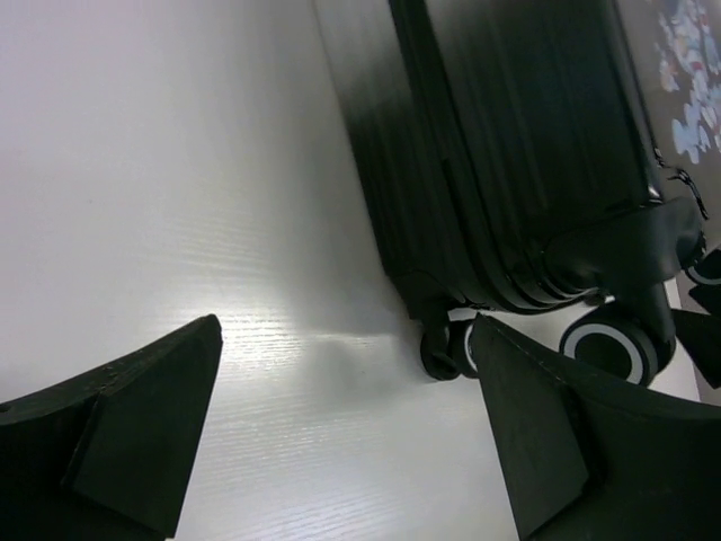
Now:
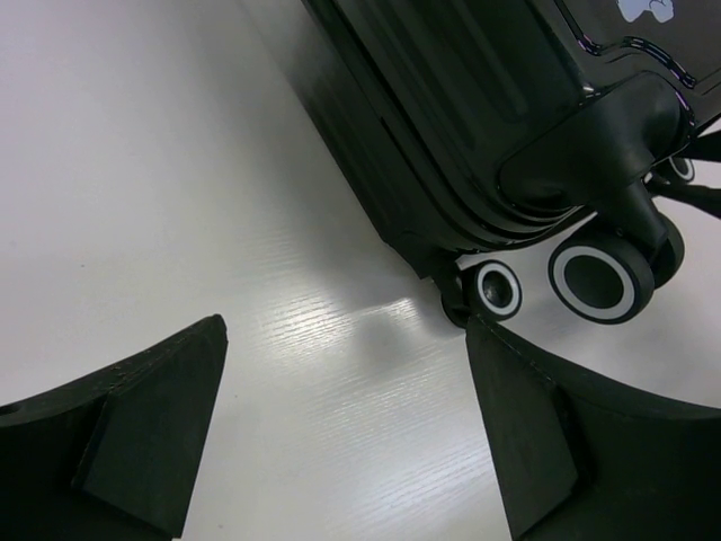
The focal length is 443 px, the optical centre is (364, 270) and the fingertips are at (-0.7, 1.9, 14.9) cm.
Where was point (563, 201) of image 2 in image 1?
[589, 282]
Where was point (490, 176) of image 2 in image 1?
[540, 241]
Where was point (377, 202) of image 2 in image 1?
[396, 235]
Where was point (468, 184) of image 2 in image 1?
[513, 242]
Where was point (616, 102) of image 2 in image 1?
[664, 214]
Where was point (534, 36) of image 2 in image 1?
[622, 136]
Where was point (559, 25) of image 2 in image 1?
[644, 134]
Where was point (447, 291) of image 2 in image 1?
[434, 337]
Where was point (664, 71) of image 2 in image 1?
[694, 202]
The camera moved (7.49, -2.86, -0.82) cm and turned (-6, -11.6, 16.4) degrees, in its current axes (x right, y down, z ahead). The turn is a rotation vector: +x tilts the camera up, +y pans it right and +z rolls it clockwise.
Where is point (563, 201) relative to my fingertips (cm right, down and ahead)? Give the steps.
Same point in image 1: (589, 282)
Lens distortion: small
Without the rotation = (589, 282) rotated by (6, 11.6, -16.4) degrees = (705, 147)
Shift in x = 705 - 563 = 142 px
Pixels from centre = 705 - 364 = 341 px
Depth = (focal length * move right - pixels from centre * move ahead) / shift = (443 * 7.49 - 341 * (-0.82)) / 142 = (3318.07 - (-279.62)) / 142 = 3597.69 / 142 = 25.3 cm
Right of the camera = (x - centre x) * depth / focal length = (563 - 364) * 25.3 / 443 = 11.4 cm
Down from the camera = (y - centre y) * depth / focal length = (201 - 270) * 25.3 / 443 = -3.9 cm
Offset = (right, down, depth) - fingertips = (11.4, -3.9, 25.3) - (-0.7, 1.9, 14.9) = (12.1, -5.8, 10.4) cm
Between the fingers? no
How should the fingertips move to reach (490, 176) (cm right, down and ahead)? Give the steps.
Same point in image 1: (540, 241)
Lens distortion: small
Without the rotation = (540, 241) rotated by (6, 11.6, -16.4) degrees = (633, 120)
Shift in x = 633 - 490 = 143 px
Pixels from centre = 633 - 364 = 269 px
Depth = (focal length * move right - pixels from centre * move ahead) / shift = (443 * 7.49 - 269 * (-0.82)) / 143 = (3318.07 - (-220.58)) / 143 = 3538.65 / 143 = 24.7 cm
Right of the camera = (x - centre x) * depth / focal length = (490 - 364) * 24.7 / 443 = 7.0 cm
Down from the camera = (y - centre y) * depth / focal length = (176 - 270) * 24.7 / 443 = -5.2 cm
Offset = (right, down, depth) - fingertips = (7.0, -5.2, 24.7) - (-0.7, 1.9, 14.9) = (7.7, -7.1, 9.8) cm
Between the fingers? no
